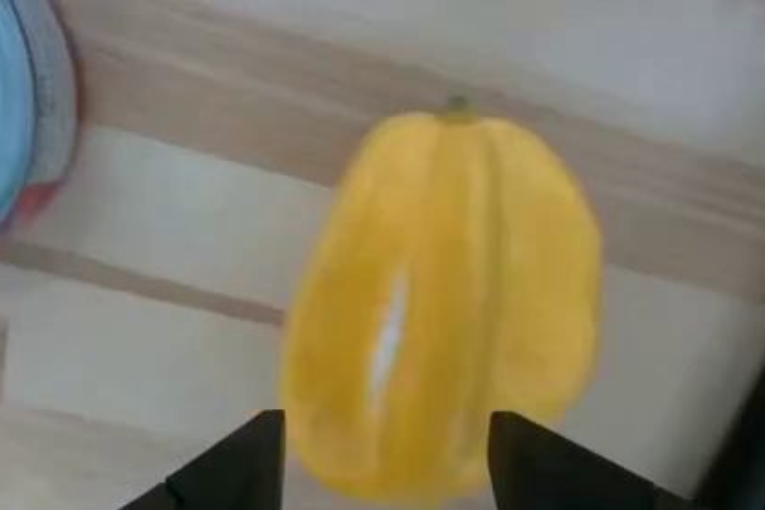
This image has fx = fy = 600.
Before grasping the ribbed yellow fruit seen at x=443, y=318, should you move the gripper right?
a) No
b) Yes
b) Yes
